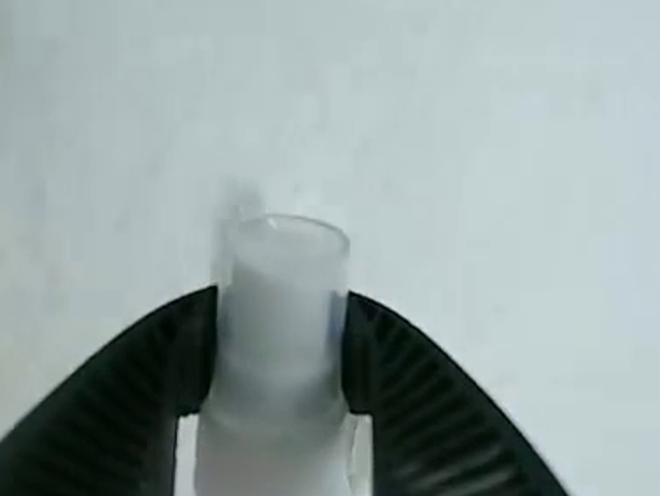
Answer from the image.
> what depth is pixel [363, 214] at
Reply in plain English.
Close to 28.5 cm.
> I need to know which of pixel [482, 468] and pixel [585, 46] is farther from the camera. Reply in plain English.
Pixel [585, 46] is more distant.
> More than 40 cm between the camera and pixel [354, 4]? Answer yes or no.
No
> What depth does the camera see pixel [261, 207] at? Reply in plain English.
Depth: 27.5 cm.
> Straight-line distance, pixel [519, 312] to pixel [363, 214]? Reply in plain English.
Around 7.2 cm, point to point.
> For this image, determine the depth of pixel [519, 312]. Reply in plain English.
I'd say 30.1 cm.
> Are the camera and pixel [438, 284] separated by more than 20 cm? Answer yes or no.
Yes
